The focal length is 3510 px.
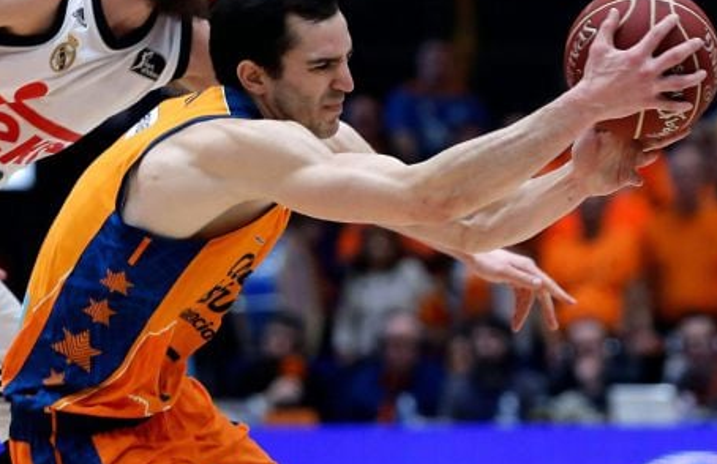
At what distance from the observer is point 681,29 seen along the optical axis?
727 cm

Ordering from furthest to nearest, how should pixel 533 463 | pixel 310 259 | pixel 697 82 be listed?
1. pixel 310 259
2. pixel 533 463
3. pixel 697 82

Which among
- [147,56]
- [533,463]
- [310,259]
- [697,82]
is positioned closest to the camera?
[697,82]

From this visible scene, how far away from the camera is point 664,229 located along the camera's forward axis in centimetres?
1855

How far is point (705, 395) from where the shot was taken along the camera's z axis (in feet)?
54.2

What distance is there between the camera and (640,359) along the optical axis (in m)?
16.7

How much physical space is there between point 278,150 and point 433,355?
10046 millimetres

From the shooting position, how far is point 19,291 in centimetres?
1799

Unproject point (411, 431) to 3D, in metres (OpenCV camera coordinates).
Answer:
(0.21, 0.80, 14.04)

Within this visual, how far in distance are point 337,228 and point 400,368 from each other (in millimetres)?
2810

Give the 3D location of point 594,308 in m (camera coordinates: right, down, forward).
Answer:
(1.20, 0.39, 17.90)

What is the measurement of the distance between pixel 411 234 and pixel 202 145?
1.29 m

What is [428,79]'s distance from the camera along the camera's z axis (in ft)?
68.3

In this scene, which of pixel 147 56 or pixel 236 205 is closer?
pixel 236 205

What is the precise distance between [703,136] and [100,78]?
1118 centimetres

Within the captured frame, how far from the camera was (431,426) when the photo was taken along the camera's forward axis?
14597 mm

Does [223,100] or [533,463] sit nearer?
[223,100]

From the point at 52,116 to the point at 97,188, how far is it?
1.43 meters

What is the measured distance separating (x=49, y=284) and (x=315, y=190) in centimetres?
77

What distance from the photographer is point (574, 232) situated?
18.5 metres

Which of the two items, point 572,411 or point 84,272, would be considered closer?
point 84,272

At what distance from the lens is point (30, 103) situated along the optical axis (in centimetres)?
884

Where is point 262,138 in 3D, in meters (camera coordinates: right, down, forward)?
(-0.20, -0.19, 7.17)
